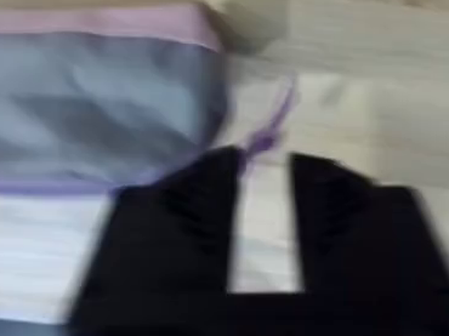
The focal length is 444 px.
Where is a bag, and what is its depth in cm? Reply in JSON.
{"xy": [50, 94], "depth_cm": 20.7}
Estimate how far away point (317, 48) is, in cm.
25.0
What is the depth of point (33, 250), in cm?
42.2
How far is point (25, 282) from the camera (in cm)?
46.3
